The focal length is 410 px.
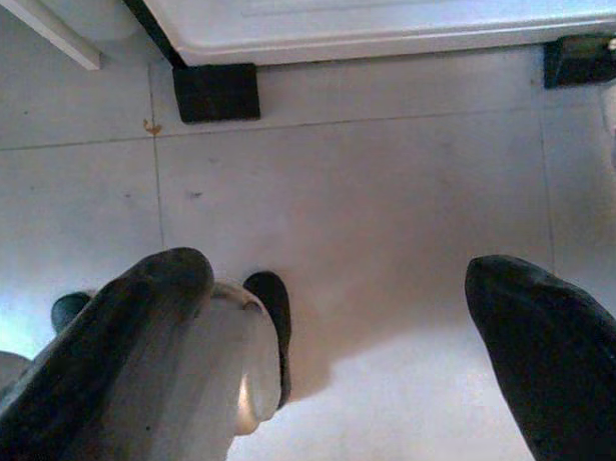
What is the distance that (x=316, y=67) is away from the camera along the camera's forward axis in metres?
0.60

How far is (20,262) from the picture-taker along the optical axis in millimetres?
607

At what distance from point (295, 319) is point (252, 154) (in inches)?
10.07

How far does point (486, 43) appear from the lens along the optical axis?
1.935 ft

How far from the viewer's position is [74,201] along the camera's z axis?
0.61m

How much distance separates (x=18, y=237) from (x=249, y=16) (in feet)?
1.54

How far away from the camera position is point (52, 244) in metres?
0.61

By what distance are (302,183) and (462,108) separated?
268 millimetres

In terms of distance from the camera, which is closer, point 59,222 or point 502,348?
point 502,348

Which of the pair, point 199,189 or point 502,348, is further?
point 199,189

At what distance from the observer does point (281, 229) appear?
1.993 ft

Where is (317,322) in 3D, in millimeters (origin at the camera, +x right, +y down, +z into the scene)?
(14, 138, 609)

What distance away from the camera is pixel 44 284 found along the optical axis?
1.991ft

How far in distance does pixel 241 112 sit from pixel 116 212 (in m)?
0.24

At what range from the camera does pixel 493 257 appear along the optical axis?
95 millimetres

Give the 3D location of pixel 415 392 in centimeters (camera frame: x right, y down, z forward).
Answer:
(16.1, 24.4, 61.1)

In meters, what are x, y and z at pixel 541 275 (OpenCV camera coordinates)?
(0.047, 0.009, 0.081)

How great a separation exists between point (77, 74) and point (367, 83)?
438 mm

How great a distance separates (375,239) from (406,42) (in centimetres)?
28.2

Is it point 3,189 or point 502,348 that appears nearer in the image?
point 502,348

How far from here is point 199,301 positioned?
95mm
